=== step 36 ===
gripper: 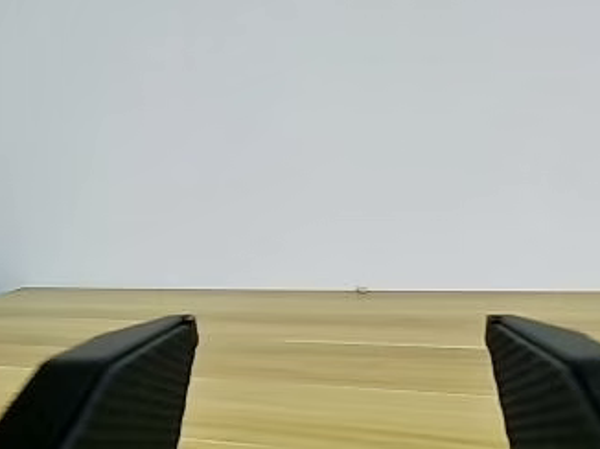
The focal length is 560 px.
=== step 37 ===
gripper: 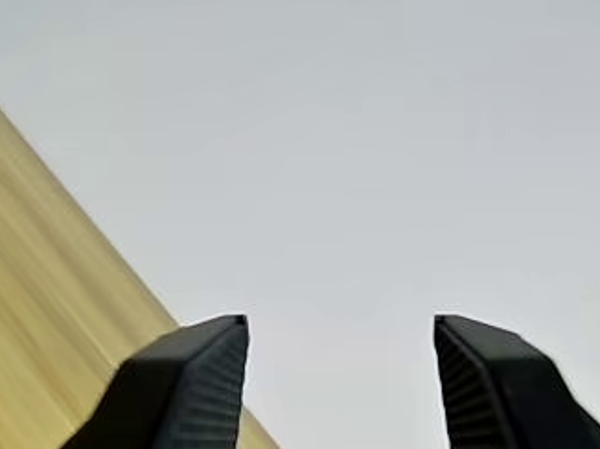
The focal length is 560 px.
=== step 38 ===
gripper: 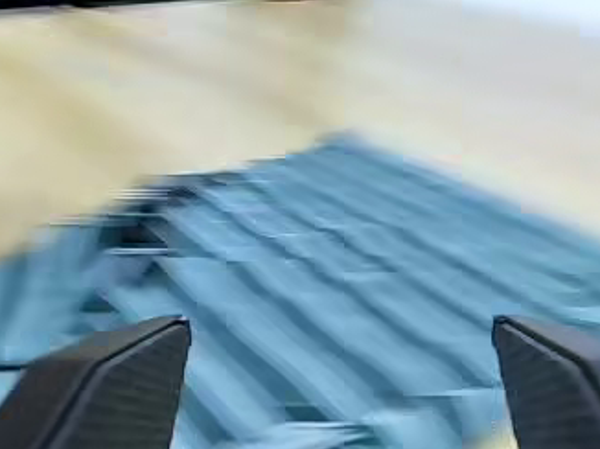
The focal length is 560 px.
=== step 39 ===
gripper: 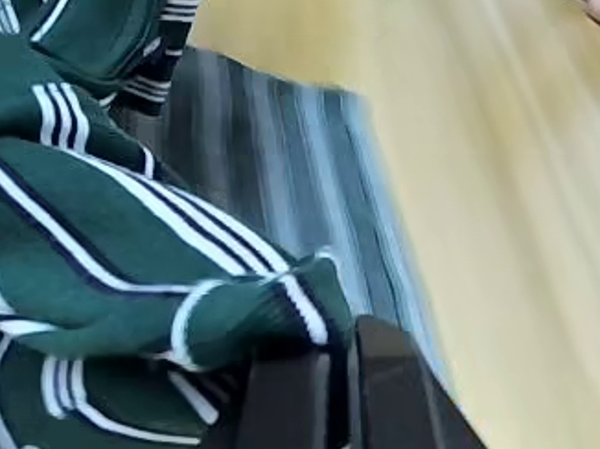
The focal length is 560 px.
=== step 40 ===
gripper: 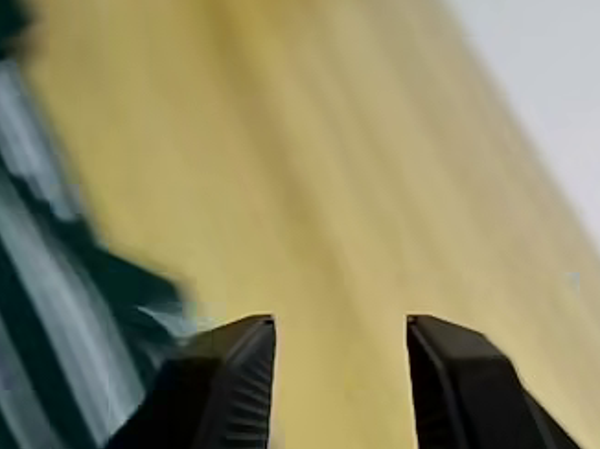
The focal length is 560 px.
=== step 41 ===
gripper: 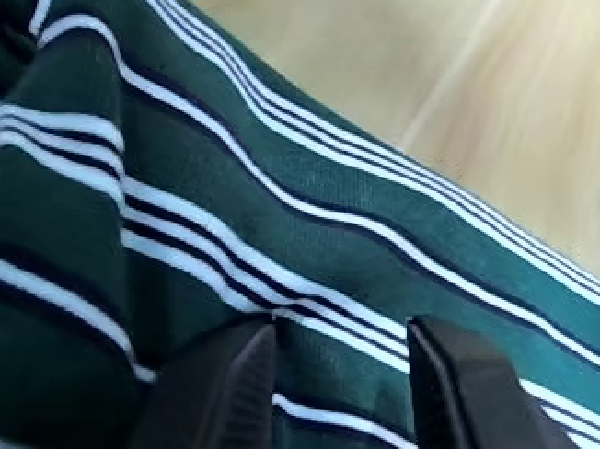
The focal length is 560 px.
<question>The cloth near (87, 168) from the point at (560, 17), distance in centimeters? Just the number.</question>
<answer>24.2</answer>
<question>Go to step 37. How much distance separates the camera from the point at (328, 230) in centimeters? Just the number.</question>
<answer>69.3</answer>
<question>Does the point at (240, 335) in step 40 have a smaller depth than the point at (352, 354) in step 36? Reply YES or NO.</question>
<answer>YES.</answer>
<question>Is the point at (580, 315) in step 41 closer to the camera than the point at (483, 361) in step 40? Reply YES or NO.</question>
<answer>NO.</answer>
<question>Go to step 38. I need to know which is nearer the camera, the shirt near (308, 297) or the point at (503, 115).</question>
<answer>shirt near (308, 297)</answer>
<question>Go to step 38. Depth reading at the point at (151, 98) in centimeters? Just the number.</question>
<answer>54.7</answer>
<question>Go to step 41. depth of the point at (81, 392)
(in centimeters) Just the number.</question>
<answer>7.7</answer>
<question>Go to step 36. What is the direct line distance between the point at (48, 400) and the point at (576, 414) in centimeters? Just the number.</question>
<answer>6.3</answer>
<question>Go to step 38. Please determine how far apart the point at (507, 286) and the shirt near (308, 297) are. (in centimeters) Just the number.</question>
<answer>10.2</answer>
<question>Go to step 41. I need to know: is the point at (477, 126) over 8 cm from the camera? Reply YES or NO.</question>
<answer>YES.</answer>
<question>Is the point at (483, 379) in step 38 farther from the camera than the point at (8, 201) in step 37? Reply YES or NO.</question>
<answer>NO.</answer>
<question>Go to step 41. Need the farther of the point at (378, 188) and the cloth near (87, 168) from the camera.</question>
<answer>point at (378, 188)</answer>
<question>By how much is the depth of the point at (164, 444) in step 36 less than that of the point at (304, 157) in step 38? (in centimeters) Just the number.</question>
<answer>33.0</answer>
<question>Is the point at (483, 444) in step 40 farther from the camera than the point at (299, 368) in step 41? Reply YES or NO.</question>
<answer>NO.</answer>
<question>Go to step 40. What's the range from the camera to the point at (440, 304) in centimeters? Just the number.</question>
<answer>32.4</answer>
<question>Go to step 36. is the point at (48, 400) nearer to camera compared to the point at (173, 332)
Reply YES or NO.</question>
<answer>YES.</answer>
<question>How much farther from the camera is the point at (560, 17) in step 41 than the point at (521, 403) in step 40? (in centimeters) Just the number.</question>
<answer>19.2</answer>
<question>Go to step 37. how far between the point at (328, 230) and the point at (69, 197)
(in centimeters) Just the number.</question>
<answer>37.0</answer>
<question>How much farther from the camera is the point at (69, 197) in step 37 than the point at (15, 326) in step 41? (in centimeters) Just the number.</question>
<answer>72.7</answer>
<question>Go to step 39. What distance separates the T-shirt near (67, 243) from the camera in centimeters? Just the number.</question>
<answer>10.6</answer>
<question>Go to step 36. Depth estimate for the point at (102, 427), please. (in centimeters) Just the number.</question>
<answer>6.8</answer>
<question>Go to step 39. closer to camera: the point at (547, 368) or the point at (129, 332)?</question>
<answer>point at (129, 332)</answer>
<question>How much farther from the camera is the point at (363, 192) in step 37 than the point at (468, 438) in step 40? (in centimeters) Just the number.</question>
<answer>63.0</answer>
